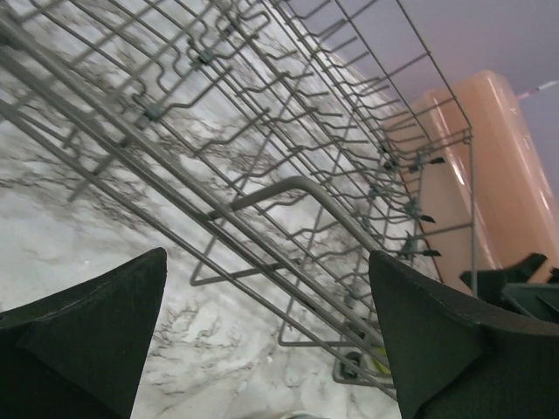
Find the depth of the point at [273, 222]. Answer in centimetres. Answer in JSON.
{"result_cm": 40.9}
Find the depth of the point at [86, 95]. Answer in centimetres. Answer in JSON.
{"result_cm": 13.5}
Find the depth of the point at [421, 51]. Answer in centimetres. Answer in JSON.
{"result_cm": 68.0}
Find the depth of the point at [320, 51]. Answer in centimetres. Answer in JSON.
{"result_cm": 60.1}
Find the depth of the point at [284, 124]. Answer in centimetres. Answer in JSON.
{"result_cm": 48.8}
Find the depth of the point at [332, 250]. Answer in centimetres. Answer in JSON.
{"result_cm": 48.5}
